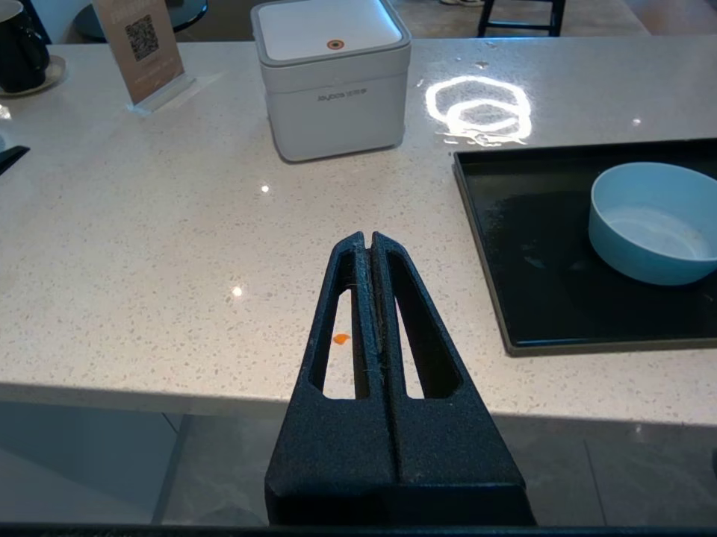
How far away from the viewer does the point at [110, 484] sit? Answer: ~31.0 in
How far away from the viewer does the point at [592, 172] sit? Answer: ~20.5 in
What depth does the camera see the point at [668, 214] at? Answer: ~18.0 in
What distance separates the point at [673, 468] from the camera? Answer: ~44.4 in
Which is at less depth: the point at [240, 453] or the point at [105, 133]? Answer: The point at [105, 133]
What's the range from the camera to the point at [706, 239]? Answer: ~16.9 in
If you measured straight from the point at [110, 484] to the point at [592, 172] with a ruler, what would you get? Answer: ~33.7 in
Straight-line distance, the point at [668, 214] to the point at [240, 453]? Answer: ~39.7 in
